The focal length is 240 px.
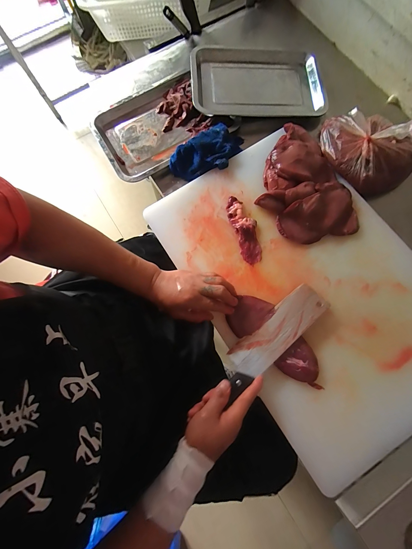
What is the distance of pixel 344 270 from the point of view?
0.468 m

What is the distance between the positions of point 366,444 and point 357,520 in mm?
104

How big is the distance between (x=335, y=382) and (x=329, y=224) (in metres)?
0.288

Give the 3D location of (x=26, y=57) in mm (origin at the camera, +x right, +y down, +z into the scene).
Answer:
(-1165, -1405, 1573)

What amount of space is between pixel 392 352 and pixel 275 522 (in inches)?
45.04

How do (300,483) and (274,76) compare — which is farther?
(300,483)

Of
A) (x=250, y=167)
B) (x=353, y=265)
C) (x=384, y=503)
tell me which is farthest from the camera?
(x=250, y=167)

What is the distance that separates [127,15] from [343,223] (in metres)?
0.790

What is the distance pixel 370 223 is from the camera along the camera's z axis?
485mm

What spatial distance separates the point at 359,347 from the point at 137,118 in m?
0.675

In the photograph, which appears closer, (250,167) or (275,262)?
(275,262)

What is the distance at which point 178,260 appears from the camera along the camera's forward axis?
484 mm

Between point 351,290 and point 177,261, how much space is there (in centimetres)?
33.9

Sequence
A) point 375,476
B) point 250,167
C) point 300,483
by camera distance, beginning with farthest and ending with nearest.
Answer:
1. point 300,483
2. point 250,167
3. point 375,476

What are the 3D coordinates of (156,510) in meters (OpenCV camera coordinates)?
(-0.062, 0.299, 0.308)

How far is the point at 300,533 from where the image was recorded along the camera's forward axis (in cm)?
102.4

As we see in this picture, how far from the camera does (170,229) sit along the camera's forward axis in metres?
0.493

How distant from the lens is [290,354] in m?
0.423

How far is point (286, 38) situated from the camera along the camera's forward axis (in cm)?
63.8

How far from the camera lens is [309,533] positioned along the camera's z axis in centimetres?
101.2

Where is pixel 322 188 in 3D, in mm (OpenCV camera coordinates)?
(232, -171, 483)

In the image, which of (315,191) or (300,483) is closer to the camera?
(315,191)

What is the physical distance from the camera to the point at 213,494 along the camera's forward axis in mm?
448
